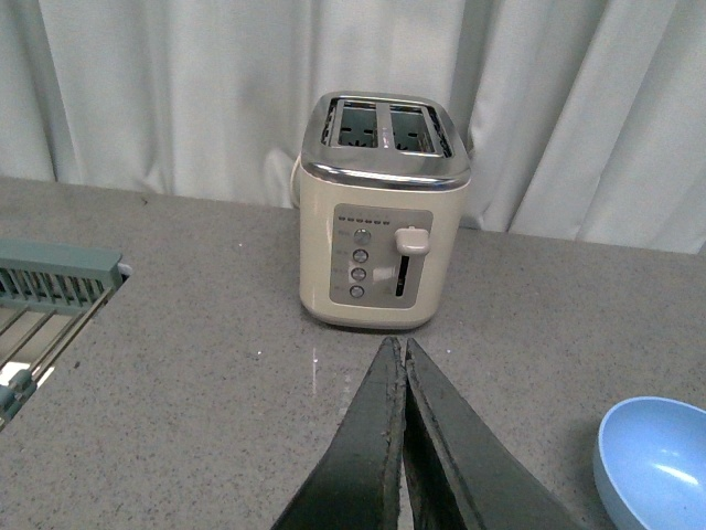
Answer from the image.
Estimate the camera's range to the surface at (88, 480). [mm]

about 320 mm

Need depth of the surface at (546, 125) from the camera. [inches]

about 22.5 in

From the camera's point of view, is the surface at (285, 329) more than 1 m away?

no

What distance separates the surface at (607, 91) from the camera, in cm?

about 51.9 cm

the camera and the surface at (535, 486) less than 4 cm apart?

no

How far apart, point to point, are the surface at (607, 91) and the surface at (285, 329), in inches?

about 18.4 in

